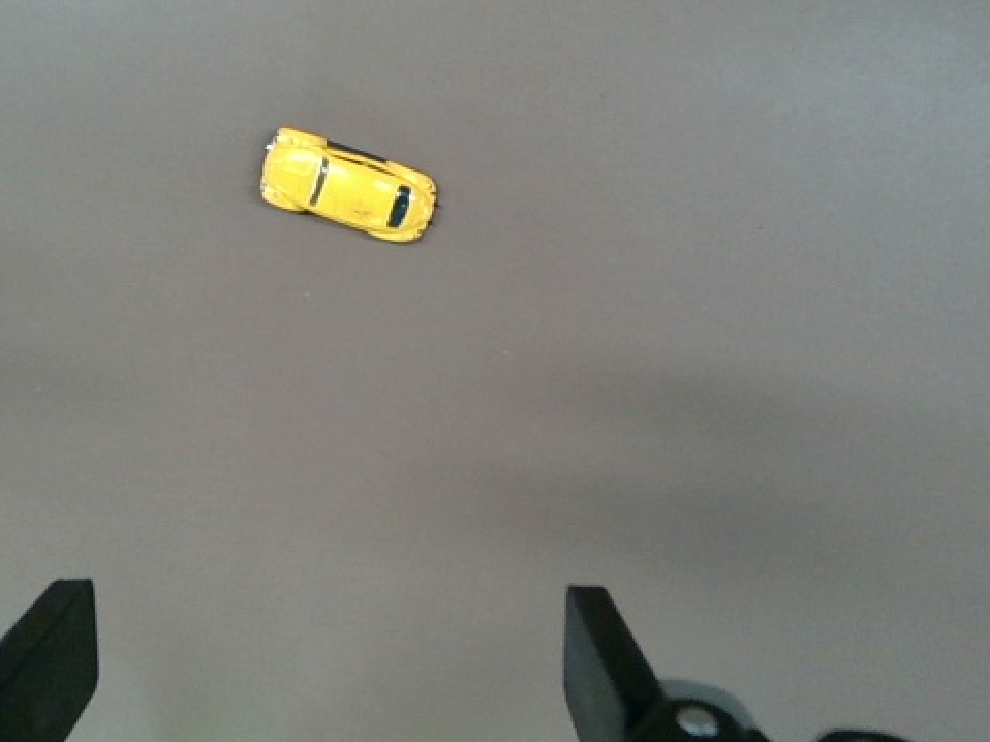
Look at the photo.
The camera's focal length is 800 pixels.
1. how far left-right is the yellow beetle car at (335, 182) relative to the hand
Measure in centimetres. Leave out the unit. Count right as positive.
-1.8
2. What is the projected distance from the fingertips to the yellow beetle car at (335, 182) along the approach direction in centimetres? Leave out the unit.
32.3
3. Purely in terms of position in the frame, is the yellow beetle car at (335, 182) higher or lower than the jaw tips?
higher
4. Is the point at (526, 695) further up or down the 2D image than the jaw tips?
down
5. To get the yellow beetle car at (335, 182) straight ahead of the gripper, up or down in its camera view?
up
